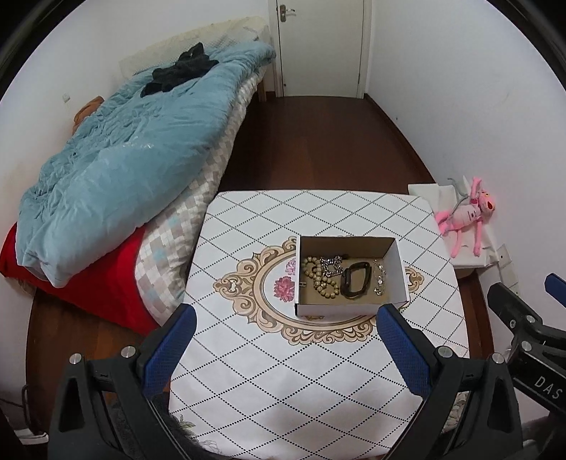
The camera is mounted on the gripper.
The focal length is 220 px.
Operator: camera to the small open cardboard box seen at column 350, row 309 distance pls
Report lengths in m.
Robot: around 0.313 m
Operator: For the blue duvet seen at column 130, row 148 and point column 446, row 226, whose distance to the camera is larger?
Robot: point column 446, row 226
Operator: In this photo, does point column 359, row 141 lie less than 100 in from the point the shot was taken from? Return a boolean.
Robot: true
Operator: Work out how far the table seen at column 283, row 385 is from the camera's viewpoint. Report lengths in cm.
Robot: around 28.4 cm
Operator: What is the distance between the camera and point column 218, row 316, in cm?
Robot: around 35.6 cm
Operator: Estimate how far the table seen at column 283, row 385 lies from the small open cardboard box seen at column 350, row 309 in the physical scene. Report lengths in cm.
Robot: around 16.1 cm
